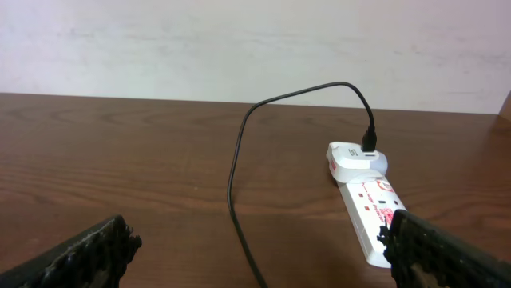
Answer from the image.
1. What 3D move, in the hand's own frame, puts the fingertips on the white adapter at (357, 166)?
Right by 13.1 cm, down by 9.3 cm and forward by 21.5 cm
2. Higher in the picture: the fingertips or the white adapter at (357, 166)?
The white adapter at (357, 166)
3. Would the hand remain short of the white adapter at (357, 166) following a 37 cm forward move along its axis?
Nope
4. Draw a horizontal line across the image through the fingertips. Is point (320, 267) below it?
Yep
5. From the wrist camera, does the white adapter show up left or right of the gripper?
Right
